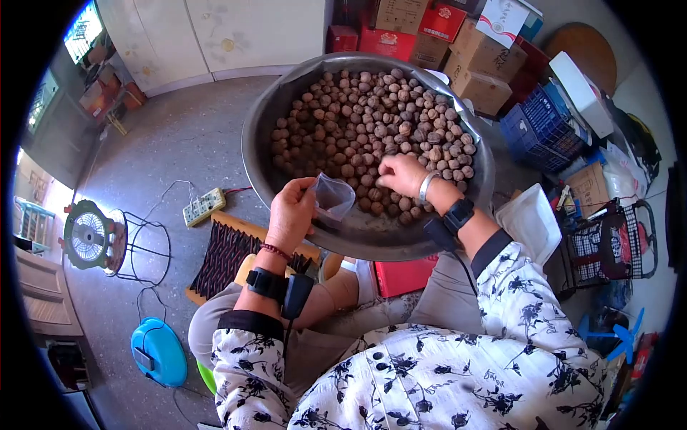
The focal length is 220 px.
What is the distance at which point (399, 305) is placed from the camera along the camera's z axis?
1.671ft

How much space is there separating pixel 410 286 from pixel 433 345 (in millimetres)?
292

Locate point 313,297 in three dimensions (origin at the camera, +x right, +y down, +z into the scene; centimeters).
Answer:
(-8.3, 18.7, 49.7)

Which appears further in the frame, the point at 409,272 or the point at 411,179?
the point at 409,272

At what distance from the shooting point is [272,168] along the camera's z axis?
20.66 inches

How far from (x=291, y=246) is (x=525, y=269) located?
1.187 feet

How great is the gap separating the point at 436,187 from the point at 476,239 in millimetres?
114

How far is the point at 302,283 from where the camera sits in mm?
306

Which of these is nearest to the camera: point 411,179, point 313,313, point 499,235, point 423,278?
point 499,235

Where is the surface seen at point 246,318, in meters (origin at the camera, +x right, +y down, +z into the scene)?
(-0.142, 0.139, 0.259)

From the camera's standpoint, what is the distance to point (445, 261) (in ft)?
1.64

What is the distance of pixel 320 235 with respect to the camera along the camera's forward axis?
15.95 inches

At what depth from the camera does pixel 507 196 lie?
3.338 feet

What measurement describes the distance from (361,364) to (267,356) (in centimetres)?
13.0

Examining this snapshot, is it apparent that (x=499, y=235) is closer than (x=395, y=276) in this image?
Yes

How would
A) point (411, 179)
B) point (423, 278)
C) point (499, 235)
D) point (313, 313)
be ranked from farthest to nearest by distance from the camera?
point (423, 278) → point (313, 313) → point (411, 179) → point (499, 235)

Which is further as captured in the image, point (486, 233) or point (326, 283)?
point (326, 283)

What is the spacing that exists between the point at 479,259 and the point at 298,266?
424 millimetres

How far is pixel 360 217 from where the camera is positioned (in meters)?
0.58

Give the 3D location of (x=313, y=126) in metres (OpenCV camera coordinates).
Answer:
(-0.105, -0.271, 0.604)

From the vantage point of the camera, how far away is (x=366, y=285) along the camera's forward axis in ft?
1.78

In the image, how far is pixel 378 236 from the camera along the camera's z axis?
0.57 m

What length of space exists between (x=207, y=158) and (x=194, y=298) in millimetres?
769
